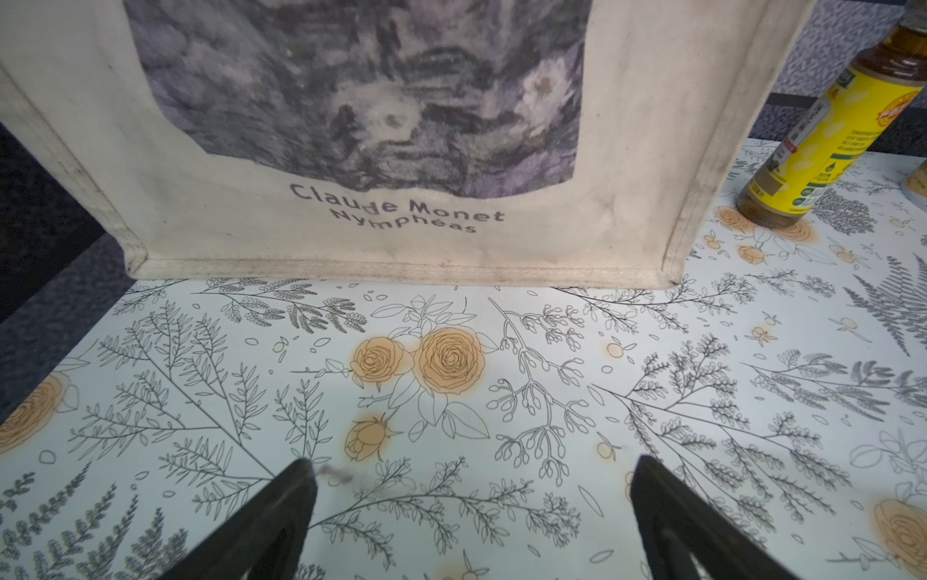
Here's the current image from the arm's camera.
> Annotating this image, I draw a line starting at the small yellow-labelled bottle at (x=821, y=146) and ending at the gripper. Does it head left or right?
Left
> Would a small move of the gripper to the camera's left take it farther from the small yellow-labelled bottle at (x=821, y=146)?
Yes
